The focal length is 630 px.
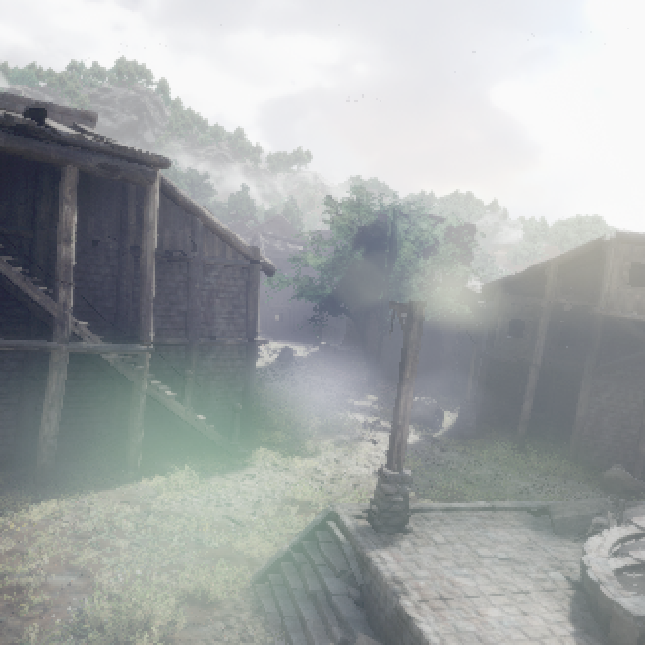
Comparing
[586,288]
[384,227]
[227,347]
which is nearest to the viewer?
[227,347]

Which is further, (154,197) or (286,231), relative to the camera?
(286,231)

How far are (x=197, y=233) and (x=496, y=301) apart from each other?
14.5 metres

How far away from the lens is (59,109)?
107ft

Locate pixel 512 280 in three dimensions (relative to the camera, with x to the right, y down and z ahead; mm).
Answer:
(9032, -1974, 28808)

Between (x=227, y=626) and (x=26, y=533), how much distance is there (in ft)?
19.4

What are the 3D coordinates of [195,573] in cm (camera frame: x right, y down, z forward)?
(-253, 518, 1327)

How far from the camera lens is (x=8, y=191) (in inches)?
738

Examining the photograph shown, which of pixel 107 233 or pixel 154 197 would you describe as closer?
pixel 154 197

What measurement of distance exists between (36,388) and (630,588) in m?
16.8

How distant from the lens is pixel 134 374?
63.1 feet

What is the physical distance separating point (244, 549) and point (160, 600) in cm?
354

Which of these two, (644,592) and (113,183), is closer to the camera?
(644,592)

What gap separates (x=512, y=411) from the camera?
102 feet

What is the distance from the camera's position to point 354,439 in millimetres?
24463

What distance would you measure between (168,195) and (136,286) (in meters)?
3.16

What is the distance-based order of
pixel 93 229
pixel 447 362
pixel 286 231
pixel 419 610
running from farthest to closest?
pixel 286 231
pixel 447 362
pixel 93 229
pixel 419 610

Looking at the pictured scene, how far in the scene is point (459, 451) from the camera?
25266 mm

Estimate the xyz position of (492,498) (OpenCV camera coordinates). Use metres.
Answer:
(5.63, 5.78, 19.97)

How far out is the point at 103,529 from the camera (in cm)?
1546

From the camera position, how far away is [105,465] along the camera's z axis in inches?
759

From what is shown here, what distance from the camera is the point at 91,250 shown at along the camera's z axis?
66.7 ft

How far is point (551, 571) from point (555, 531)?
2.08 metres
